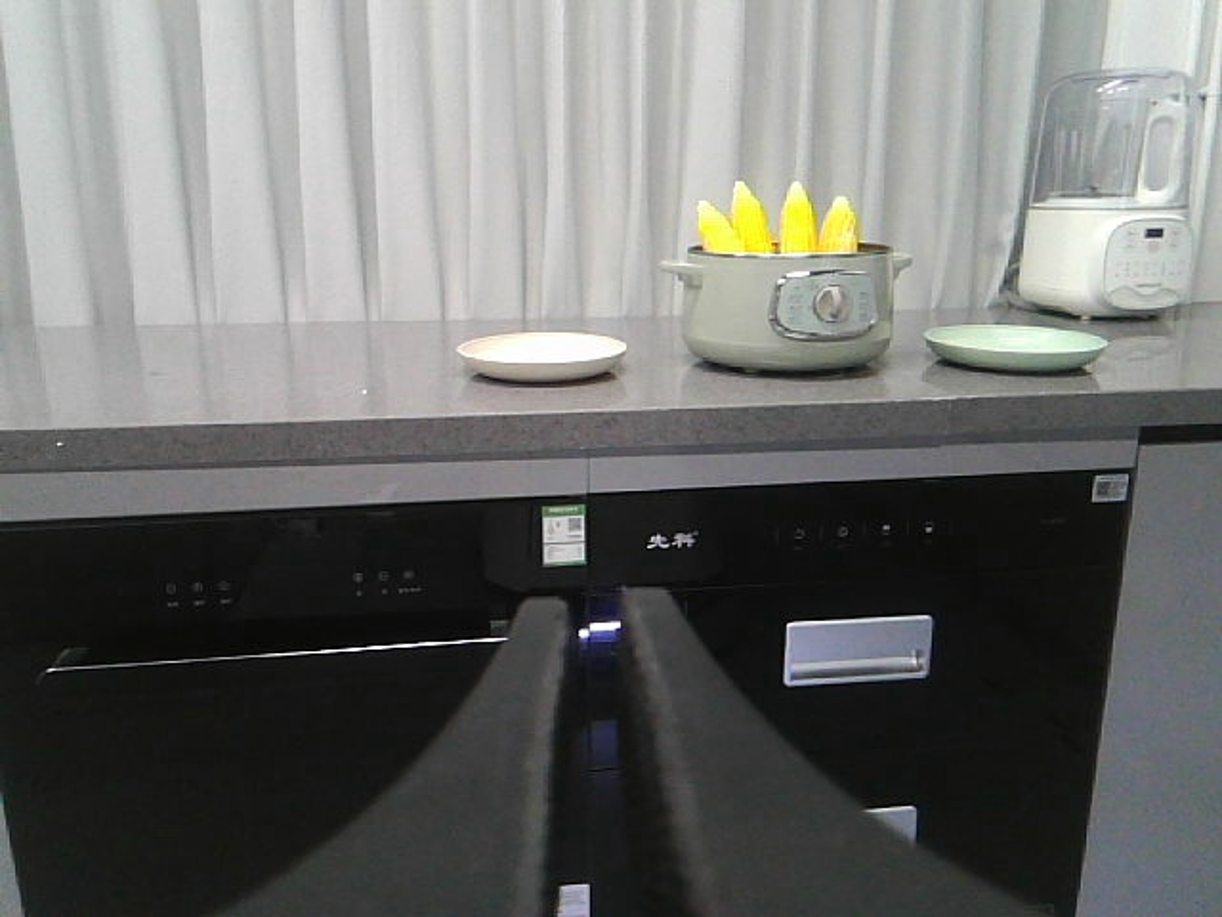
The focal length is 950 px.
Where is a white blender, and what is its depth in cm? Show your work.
Position in the image: (1108, 191)
Opposite edges: (1097, 317), (1118, 70)
Span in pixels = √((1118 − 1097)² + (317 − 70)²) = 248 px
Actual span ≈ 37.7 cm
Distance from the camera = focal length × actual span / span in pixels = 950 × 37.7 / 248 = 144.4 cm
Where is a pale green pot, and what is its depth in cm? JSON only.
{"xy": [787, 316], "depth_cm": 101.6}
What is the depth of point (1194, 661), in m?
1.085
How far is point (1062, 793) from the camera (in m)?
1.112
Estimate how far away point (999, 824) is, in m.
1.113
